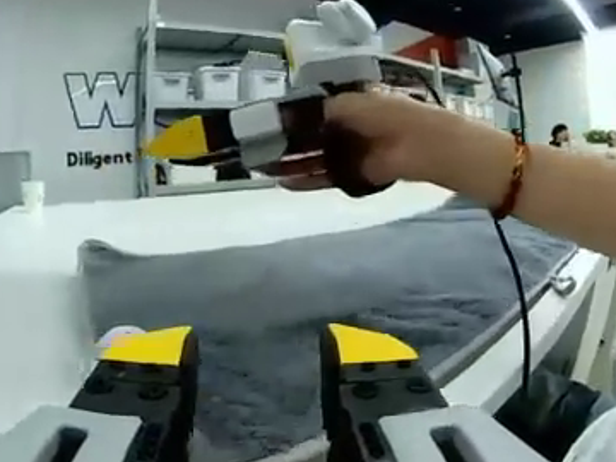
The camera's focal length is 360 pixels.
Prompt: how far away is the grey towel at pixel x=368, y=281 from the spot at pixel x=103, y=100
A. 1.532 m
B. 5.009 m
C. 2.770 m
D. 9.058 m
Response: C. 2.770 m

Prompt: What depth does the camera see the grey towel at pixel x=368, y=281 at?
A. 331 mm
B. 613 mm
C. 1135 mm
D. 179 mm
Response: A. 331 mm

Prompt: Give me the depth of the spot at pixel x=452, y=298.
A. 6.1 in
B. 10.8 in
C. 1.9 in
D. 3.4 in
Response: B. 10.8 in

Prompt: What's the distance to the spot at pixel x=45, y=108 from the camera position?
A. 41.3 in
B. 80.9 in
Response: B. 80.9 in

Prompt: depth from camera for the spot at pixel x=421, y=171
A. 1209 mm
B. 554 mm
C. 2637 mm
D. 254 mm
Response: D. 254 mm

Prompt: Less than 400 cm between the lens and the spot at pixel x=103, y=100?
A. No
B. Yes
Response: B. Yes

